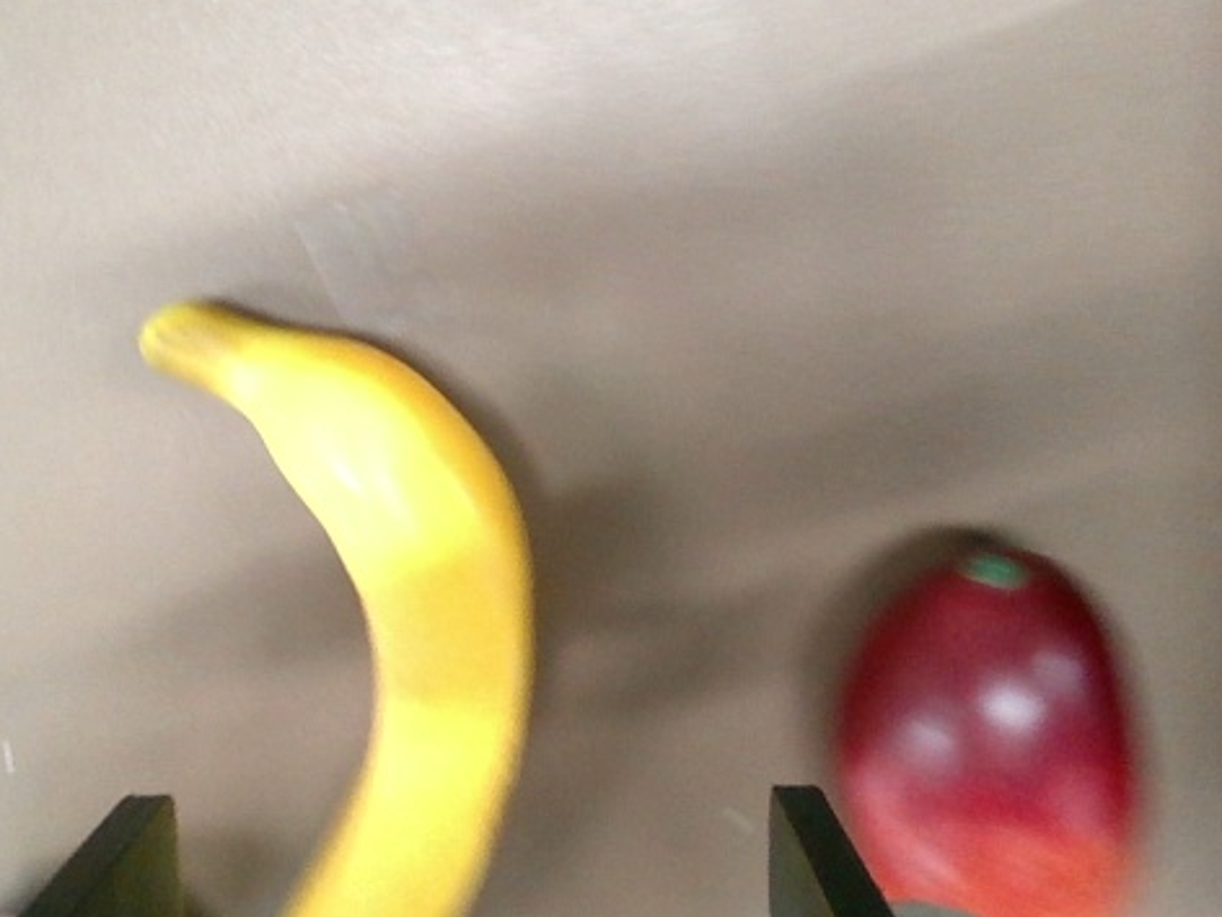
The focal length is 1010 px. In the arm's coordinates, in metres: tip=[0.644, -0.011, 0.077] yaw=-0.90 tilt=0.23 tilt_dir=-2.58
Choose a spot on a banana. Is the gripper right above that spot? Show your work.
Banana: pixel (402, 656)
Going straight down, the gripper lands at: (498, 647)
Offset right in the image ≈ -0.020 m
Offset up in the image ≈ -0.002 m
Image right, in the arm's axes = (cos(yaw), sin(yaw)) = (cos(-0.90), sin(-0.90)) = (0.622, -0.783)
Image up, in the arm's axes = (-sin(yaw), cos(yaw)) = (0.783, 0.622)
Move = offset right × image right + offset up × image up = -0.020 × (0.622, -0.783) + (-0.002) × (0.783, 0.622) = (-0.014, 0.014) m
New position = tip + move = (0.644, -0.011) + (-0.014, 0.014) = (0.630, 0.003) m
Length of the move = √((-0.014)² + 0.014²) = 0.01980 m
Lined up (within 0.02 m)? 0.01980 < 0.02, so yes
